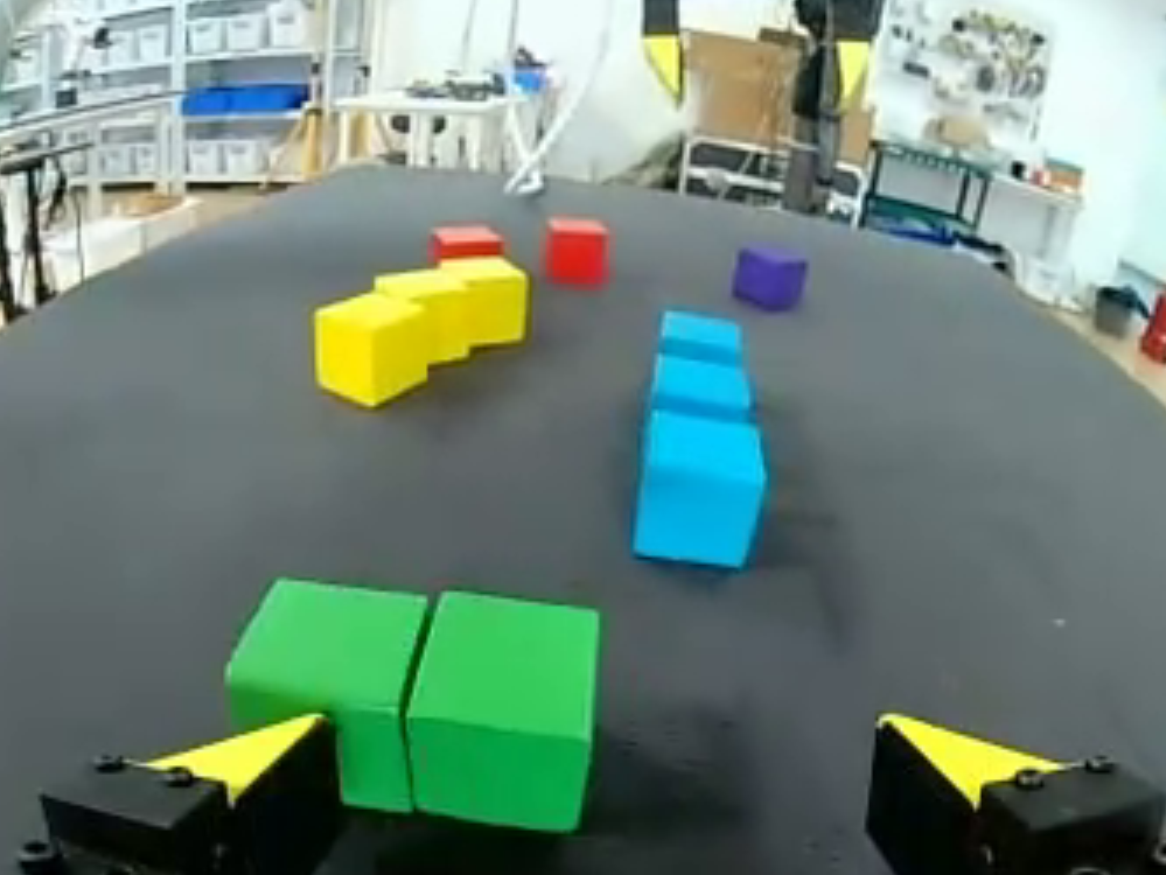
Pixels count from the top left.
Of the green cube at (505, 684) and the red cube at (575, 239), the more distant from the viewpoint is the red cube.
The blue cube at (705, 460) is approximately 3.2 centimeters in width.
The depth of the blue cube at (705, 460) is 18.8 centimeters.
